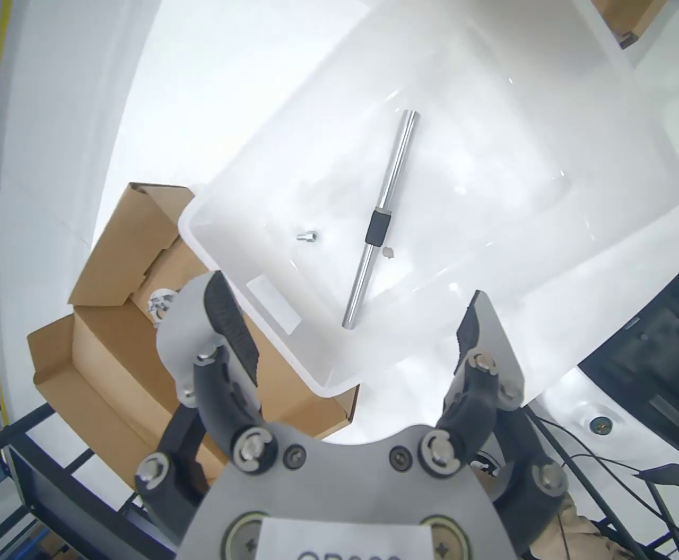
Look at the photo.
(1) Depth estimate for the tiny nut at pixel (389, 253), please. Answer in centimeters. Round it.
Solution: approx. 26 cm
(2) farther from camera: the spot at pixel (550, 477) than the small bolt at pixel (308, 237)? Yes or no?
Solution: no
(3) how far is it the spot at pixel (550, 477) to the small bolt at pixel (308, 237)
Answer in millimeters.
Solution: approx. 254 mm
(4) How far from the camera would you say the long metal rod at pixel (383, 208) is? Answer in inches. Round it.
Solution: approx. 10 in
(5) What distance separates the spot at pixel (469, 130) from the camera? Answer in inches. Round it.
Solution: approx. 8 in
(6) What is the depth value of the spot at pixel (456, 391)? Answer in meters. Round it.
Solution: approx. 0.08 m
